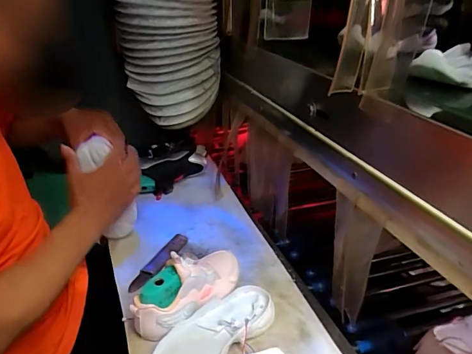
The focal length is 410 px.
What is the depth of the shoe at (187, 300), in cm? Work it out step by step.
Edges: (132, 321), (234, 254)
Physical span parallel to the image plane ≈ 18.0 cm
Span in pixels = √((234 − 132)² + (321 − 254)²) = 122 px
Depth = focal length × physical span / span in pixels = 410 × 18.0 / 122 = 60.5 cm
